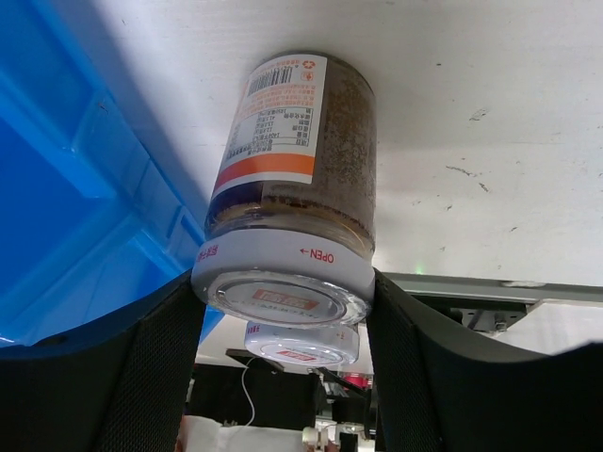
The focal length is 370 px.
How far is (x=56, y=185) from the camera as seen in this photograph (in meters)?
0.16

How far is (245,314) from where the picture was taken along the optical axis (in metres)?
0.13

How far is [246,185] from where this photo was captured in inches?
4.66

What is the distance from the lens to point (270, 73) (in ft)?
0.46

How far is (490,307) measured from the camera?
362 mm

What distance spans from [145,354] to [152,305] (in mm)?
14

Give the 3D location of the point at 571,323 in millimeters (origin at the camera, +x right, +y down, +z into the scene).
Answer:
(281, 96, 380)

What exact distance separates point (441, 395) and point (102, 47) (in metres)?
0.18

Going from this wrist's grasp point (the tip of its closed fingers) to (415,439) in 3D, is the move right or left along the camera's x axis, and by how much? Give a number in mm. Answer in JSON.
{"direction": "right", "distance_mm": 32}

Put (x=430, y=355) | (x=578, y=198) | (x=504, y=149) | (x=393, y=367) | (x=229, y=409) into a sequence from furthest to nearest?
(x=229, y=409)
(x=578, y=198)
(x=504, y=149)
(x=393, y=367)
(x=430, y=355)

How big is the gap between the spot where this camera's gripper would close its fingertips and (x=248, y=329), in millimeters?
55

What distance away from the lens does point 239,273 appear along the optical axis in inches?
4.21

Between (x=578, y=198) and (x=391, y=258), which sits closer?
(x=578, y=198)

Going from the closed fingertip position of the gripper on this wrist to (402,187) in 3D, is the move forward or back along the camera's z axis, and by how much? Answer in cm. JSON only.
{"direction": "forward", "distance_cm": 6.7}

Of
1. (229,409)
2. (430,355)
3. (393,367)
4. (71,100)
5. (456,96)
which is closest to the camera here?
(430,355)

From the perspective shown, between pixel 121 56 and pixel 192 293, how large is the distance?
4.28 inches

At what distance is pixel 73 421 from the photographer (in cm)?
6.3

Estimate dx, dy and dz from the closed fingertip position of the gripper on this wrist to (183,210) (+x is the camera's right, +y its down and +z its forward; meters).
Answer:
(-0.062, -0.029, 0.063)

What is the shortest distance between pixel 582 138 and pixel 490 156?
0.04 m

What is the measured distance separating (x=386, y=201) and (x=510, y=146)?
74mm

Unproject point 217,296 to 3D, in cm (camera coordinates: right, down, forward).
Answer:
(-2.8, 2.1, 12.1)

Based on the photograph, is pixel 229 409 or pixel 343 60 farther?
pixel 229 409

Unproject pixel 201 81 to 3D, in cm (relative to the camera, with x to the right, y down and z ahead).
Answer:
(-4.5, -6.7, 16.4)

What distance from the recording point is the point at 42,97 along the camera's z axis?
11.6cm

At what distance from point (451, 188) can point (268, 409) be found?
896mm

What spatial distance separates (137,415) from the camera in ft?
0.28
